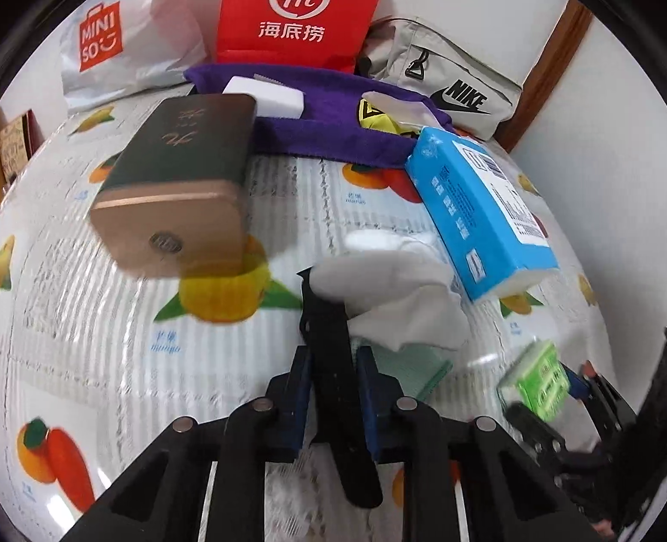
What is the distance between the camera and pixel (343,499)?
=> 9.4 cm.
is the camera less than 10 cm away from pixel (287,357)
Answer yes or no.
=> No.
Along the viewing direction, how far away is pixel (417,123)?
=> 25.1 cm.
